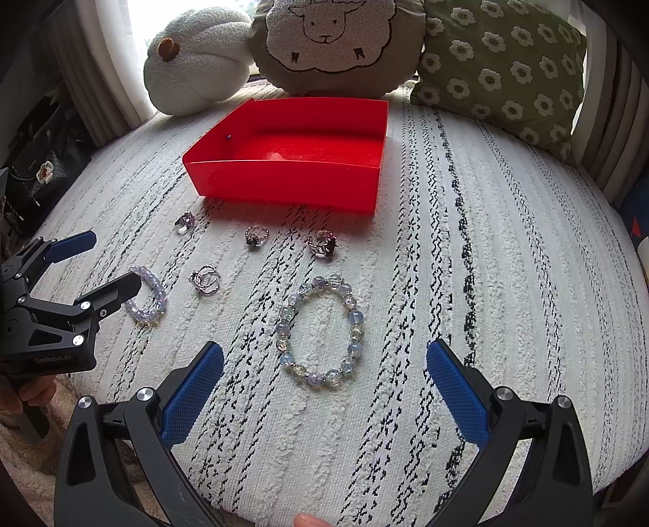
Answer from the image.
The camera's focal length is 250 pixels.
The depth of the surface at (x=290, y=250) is 20.9 cm.
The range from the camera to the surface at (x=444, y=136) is 31.1 cm.
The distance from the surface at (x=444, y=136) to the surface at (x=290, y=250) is 30.2 cm.
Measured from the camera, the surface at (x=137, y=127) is 54.5 cm away.
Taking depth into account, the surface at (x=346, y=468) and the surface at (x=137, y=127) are 95.3 cm apart.
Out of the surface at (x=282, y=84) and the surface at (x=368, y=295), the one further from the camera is the surface at (x=282, y=84).
